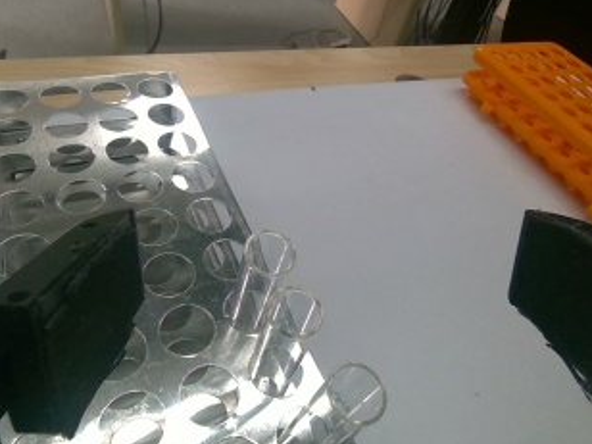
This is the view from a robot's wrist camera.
- Let me know the depth of the spot at pixel (314, 406).
[A] 0.268m [B] 0.137m
- [B]
- For my depth test, please say which of the spot at pixel (316, 383) and the spot at pixel (273, 200) is the farther object.
[A] the spot at pixel (316, 383) [B] the spot at pixel (273, 200)
- [B]
- Would you say the spot at pixel (523, 391) sits under 0.1m away from the camera?
[A] Yes [B] No
- [B]
- What's the z-distance of the spot at pixel (431, 58) from the camera?
[A] 1.156m [B] 2.543m [C] 0.526m [D] 0.239m
- [C]
- Please determine how far apart the spot at pixel (273, 200) and the spot at pixel (431, 58) are.
[A] 0.354m [B] 0.195m
- [A]
- Could you estimate how far the spot at pixel (541, 385) is from the camera?
[A] 0.244m [B] 0.495m
- [A]
